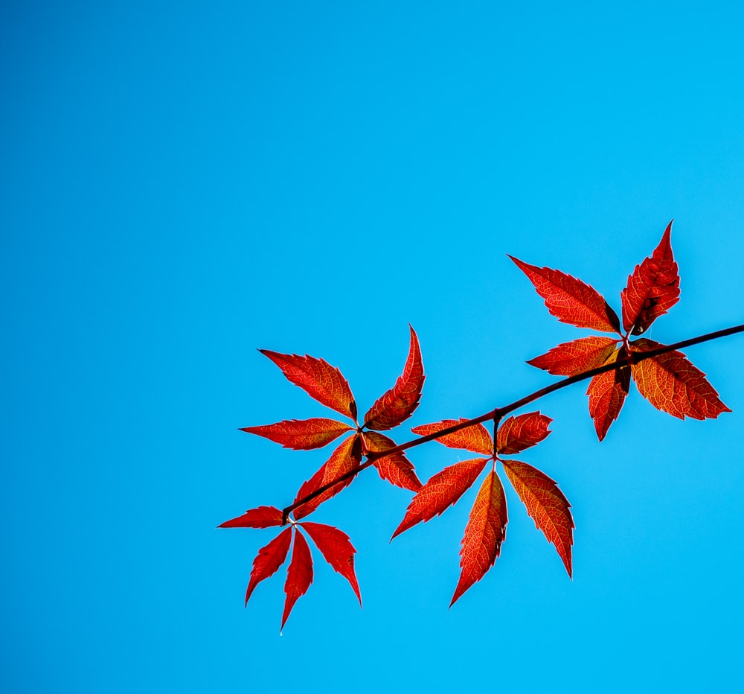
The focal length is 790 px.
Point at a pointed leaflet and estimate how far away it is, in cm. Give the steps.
Pixel: (482, 534)
Edge pixels: (451, 605), (497, 476)
Apparent size = √((497 - 451)² + (605 - 476)²) = 137 px
True size ≈ 5.6 cm
Depth = focal length · true size / apparent size = 790 · 5.6 / 137 = 32.3 cm
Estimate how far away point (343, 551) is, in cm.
33.7
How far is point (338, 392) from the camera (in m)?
0.33
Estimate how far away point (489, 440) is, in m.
0.32
